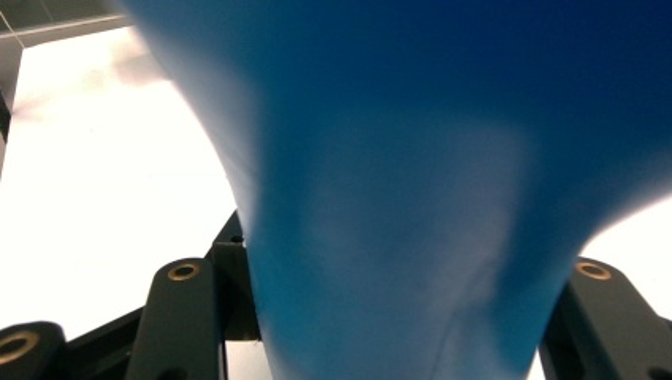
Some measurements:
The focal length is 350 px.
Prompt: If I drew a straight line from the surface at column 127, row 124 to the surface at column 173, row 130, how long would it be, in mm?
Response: 47 millimeters

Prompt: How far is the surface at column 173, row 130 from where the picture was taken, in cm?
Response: 28.3 centimeters

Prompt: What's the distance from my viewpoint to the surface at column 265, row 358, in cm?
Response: 14.1 centimeters

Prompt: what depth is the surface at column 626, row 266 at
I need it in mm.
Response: 165 millimeters

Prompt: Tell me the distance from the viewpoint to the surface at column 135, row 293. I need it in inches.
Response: 6.6 inches

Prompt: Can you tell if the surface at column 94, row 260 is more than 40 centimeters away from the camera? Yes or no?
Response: no

